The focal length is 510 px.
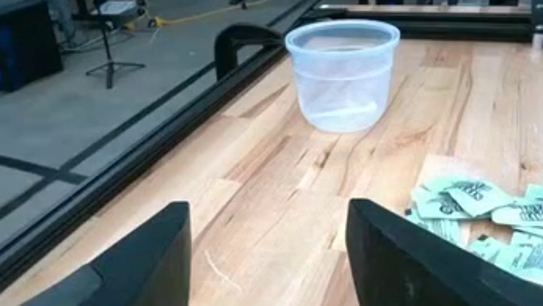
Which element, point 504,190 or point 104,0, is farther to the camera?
point 104,0

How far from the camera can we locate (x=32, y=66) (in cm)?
317.5

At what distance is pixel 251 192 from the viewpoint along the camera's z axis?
0.411 meters

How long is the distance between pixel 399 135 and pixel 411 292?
412 mm

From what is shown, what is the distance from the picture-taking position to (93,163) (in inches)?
84.10

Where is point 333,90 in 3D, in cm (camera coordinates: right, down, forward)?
(5.5, -5.7, 46.4)

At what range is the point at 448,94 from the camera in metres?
0.548

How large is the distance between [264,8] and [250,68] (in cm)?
344.7

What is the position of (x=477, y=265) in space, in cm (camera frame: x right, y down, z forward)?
(3.0, 1.6, 7.7)

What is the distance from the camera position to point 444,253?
8.1 centimetres

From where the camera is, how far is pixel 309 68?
0.458m

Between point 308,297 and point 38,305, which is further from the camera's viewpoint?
point 308,297

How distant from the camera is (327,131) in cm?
49.7

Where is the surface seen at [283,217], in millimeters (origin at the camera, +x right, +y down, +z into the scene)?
(8, 47, 379)

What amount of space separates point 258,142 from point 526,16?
0.449 m

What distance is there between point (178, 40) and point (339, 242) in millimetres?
3452

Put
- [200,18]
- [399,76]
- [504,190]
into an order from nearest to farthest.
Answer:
1. [504,190]
2. [399,76]
3. [200,18]

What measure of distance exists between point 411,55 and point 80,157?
184.3 cm

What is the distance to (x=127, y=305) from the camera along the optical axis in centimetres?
6.2

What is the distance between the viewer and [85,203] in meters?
0.392

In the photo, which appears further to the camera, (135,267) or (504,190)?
(504,190)

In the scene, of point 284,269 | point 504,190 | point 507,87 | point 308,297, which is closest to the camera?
point 308,297
